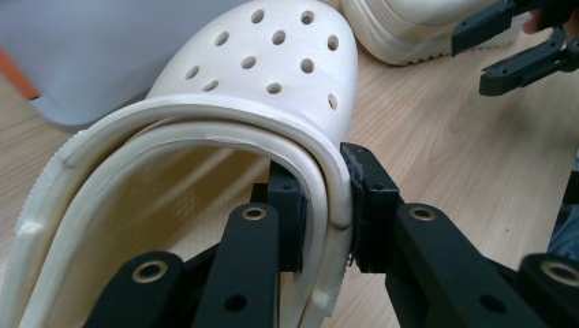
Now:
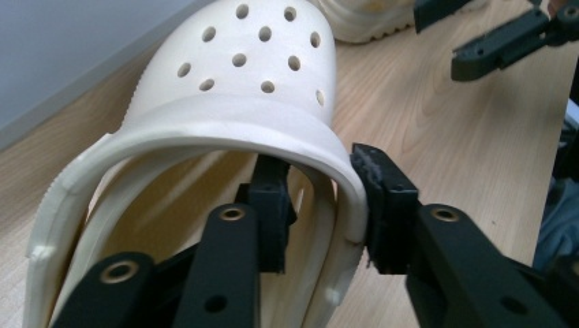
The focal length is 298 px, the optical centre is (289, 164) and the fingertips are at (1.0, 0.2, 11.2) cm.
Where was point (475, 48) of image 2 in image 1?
[500, 68]
